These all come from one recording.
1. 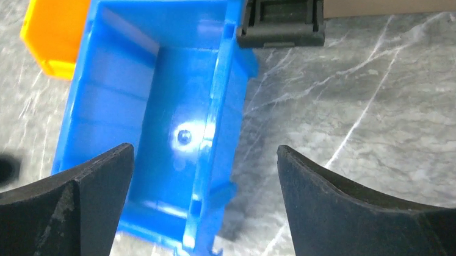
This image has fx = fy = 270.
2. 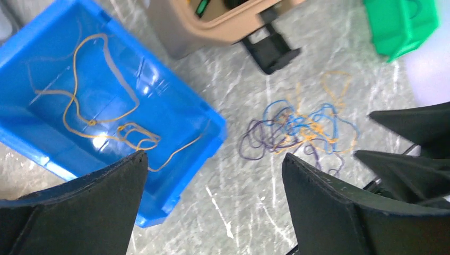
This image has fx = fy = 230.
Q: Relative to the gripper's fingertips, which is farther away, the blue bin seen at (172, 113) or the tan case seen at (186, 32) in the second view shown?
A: the blue bin
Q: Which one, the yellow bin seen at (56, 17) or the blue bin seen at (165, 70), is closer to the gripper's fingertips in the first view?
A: the blue bin
